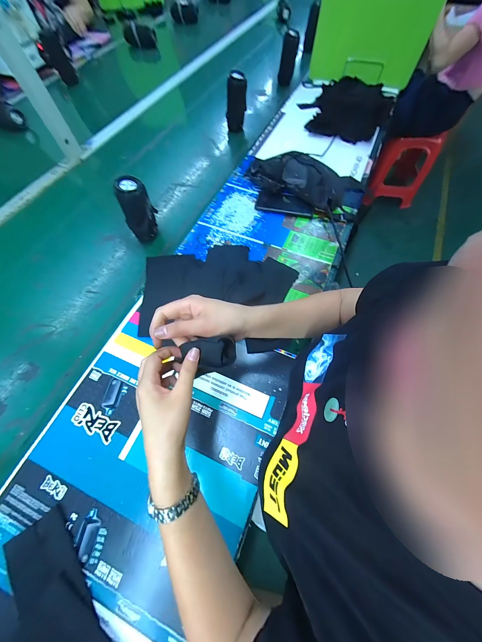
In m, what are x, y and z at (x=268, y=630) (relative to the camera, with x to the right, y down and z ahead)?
(0.023, 0.254, 0.189)

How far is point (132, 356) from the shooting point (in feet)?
1.517

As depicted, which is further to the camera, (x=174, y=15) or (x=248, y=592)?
(x=174, y=15)

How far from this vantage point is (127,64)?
44.49 inches

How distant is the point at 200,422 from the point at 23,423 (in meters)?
0.322

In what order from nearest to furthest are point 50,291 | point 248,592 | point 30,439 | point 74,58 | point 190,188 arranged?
point 248,592, point 30,439, point 50,291, point 190,188, point 74,58

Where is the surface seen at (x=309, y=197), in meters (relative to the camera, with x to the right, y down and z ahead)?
(0.188, -0.340, 0.634)

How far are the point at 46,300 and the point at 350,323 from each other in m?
0.631

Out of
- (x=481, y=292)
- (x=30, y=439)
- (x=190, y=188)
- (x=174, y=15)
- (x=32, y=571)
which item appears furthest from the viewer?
(x=174, y=15)

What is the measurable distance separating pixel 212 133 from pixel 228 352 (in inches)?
33.70

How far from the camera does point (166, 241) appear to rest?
619 millimetres

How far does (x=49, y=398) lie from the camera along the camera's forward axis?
435mm

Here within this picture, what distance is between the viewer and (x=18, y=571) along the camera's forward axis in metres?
0.321

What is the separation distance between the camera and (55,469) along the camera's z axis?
37.9cm

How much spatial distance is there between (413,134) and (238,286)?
1502 mm

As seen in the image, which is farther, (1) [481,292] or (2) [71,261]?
(2) [71,261]

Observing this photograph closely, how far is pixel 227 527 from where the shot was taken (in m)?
0.348

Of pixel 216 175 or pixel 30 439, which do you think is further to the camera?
pixel 216 175

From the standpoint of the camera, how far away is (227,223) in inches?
24.51

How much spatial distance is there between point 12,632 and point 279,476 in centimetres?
40.5

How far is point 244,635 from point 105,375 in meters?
0.399

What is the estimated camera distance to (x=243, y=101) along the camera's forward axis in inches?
29.45

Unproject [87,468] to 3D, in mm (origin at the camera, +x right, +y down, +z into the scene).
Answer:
(-253, 243, 381)
